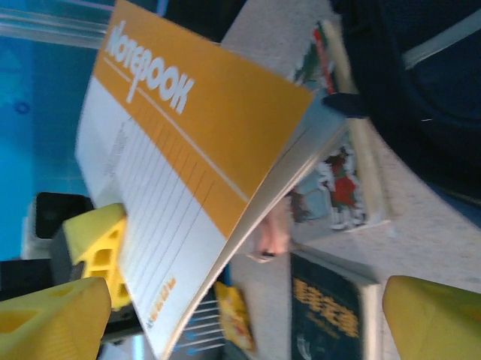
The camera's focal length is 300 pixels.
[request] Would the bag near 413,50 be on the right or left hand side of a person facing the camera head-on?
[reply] left
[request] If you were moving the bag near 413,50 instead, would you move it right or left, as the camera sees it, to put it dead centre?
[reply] left
